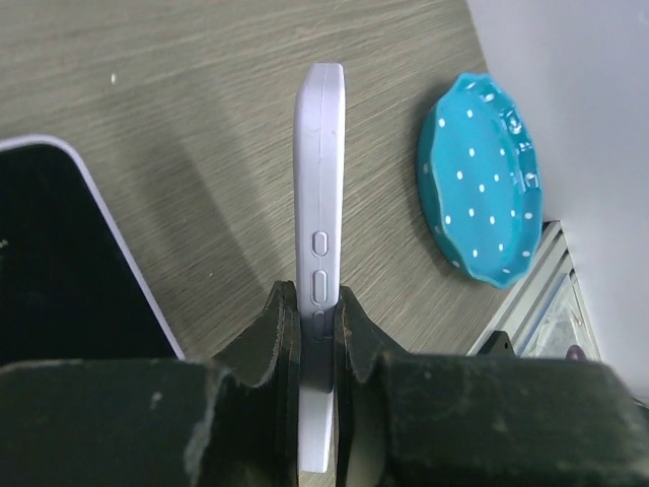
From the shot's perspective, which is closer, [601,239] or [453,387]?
[453,387]

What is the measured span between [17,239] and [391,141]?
0.24 metres

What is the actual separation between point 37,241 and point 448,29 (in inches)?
14.99

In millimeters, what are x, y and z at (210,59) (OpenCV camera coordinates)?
(-63, -102, 217)

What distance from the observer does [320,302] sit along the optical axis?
112mm

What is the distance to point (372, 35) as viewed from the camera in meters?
0.30

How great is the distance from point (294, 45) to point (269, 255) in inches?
5.41

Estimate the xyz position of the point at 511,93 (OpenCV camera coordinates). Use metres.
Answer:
(0.220, -0.180, 0.467)

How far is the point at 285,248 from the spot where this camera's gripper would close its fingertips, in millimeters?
93

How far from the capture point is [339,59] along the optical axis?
280 mm

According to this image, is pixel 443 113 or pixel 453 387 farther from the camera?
pixel 443 113

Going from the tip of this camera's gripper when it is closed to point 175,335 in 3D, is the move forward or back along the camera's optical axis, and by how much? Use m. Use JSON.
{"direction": "forward", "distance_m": 0.044}

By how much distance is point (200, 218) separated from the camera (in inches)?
8.11

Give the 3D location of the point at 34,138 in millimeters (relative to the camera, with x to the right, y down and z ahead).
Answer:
(-114, -42, 154)

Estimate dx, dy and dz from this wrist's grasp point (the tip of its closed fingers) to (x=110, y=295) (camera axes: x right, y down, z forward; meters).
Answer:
(-0.087, 0.003, 0.017)

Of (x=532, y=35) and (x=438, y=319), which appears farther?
(x=532, y=35)

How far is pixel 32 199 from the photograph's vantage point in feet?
0.50

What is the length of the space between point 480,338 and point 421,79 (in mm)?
239

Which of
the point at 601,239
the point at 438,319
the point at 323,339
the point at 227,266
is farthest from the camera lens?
the point at 601,239

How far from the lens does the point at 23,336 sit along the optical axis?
14.7cm

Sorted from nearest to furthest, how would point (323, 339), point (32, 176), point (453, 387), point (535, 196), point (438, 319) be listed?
point (453, 387), point (323, 339), point (32, 176), point (438, 319), point (535, 196)

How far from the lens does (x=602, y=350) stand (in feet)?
1.81

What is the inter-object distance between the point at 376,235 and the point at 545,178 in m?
0.32

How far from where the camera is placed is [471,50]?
402mm

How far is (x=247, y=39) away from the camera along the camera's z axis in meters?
0.23

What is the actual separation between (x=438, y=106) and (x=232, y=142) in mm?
175

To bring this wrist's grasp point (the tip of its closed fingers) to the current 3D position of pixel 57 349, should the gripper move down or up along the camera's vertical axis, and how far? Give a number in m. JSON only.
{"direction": "down", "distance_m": 0.022}
